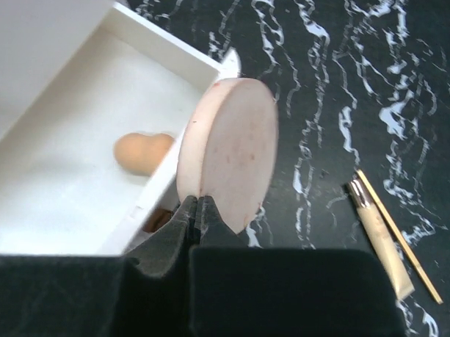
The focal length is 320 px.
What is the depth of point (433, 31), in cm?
37.3
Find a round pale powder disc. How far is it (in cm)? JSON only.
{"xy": [227, 153], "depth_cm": 14.9}
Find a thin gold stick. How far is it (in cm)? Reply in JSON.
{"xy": [409, 253], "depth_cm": 32.8}
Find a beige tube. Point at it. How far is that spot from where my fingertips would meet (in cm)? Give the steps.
Where the fingertips would meet: pixel (197, 203), depth ≈ 14.9 cm
Beige tube: pixel (383, 244), depth ≈ 32.3 cm
Forward = object depth − fingertip depth = 32.3 − 14.9 = 17.4 cm
Right of the fingertips ≈ 18.1 cm
Down from the fingertips ≈ 6.3 cm
Straight-line distance = √(forward² + right² + down²) = √(17.4² + 18.1² + 6.3²) = 25.9 cm
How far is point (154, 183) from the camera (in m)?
0.219
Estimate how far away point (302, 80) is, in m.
0.377
